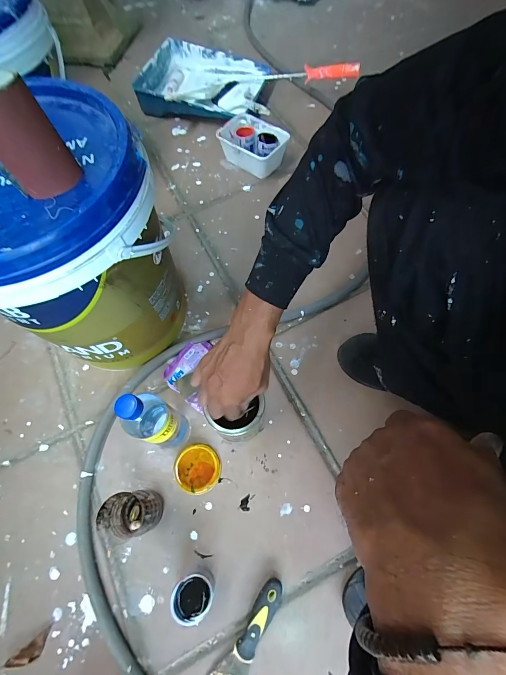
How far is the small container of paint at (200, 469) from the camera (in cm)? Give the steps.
Edges: (198, 443), (197, 495)
True span: about 9.4 cm
Span in pixels = sqrt((198 - 197)^2 + (495 - 443)^2) = 52 px
Focal length: about 310 px
Depth = focal length * true span / span in pixels = 310 * 9.4 / 52 = 56.0 cm
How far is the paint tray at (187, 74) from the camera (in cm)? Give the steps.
Edges: (137, 76), (255, 109)
True span: about 38.0 cm
Span in pixels = sqrt((255 - 137)^2 + (109 - 76)^2) = 123 px
Depth = focal length * true span / span in pixels = 310 * 38.0 / 123 = 95.8 cm
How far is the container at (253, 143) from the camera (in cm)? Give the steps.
Edges: (217, 130), (281, 162)
True span: about 19.5 cm
Span in pixels = sqrt((281 - 217)^2 + (162 - 130)^2) = 72 px
Depth = focal length * true span / span in pixels = 310 * 19.5 / 72 = 84.0 cm
